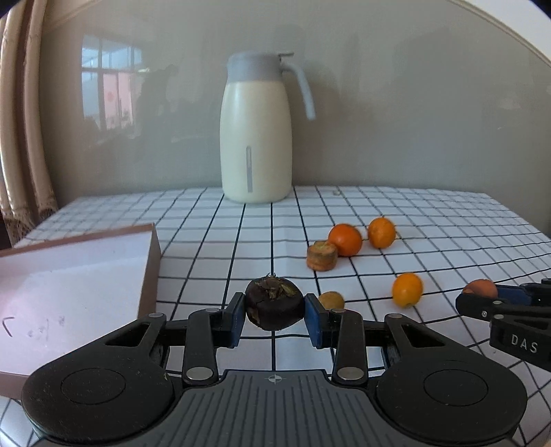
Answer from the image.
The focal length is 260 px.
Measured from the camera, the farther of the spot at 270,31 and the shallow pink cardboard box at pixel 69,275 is the spot at 270,31.
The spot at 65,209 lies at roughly 47.5 centimetres from the camera.
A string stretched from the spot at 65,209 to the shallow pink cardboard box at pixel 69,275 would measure 34.9 centimetres.
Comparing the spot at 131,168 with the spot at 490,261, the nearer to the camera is the spot at 490,261.
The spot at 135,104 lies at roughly 46.6 centimetres from the camera.
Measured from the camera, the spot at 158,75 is 44.0 centimetres away.
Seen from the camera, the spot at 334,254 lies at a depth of 28.0 centimetres.
